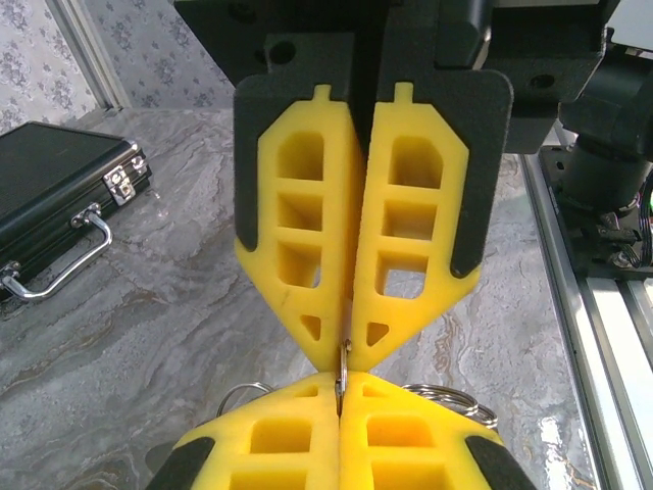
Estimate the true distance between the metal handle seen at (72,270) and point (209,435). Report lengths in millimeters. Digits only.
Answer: 399
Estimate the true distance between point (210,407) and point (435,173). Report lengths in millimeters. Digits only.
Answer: 256
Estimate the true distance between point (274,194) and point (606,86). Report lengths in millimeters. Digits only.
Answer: 319
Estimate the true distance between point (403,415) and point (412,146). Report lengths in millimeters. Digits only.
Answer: 52
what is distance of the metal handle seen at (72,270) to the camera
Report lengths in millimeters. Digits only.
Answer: 389
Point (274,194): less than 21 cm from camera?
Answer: yes
